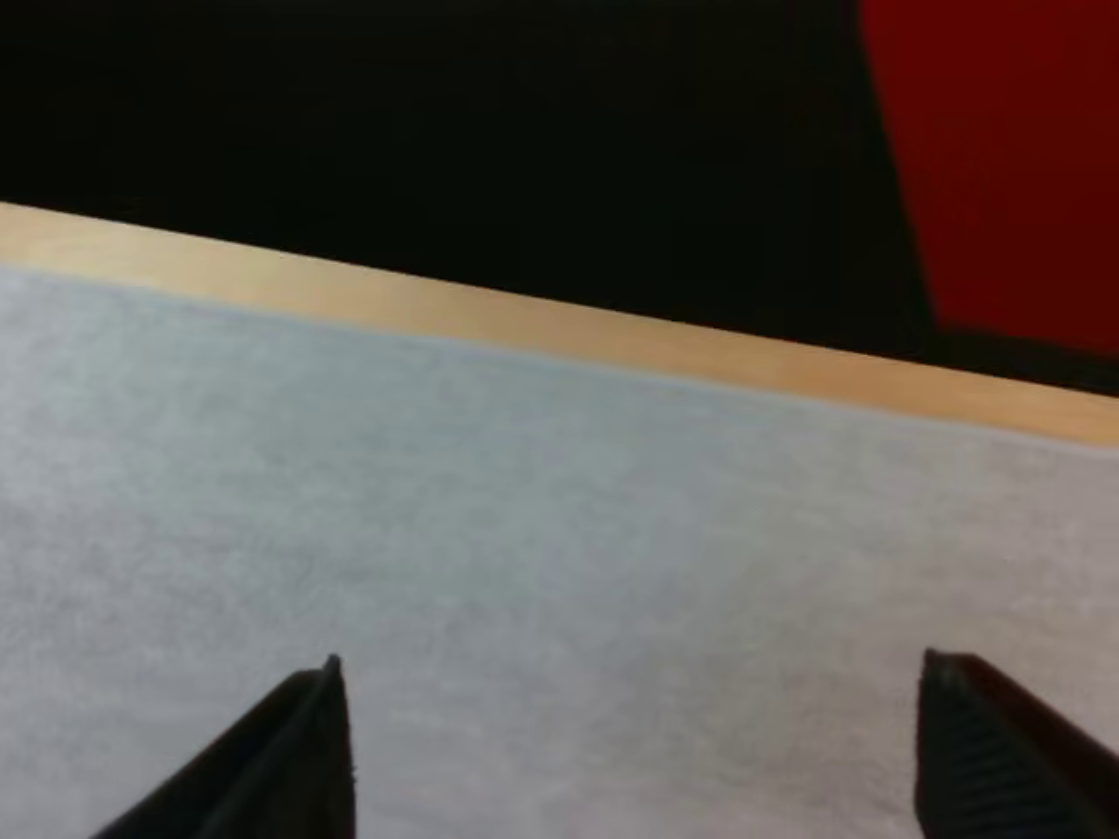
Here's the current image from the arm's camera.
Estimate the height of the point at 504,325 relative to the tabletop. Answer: 0.0 cm
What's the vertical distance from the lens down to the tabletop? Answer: 44.8 cm
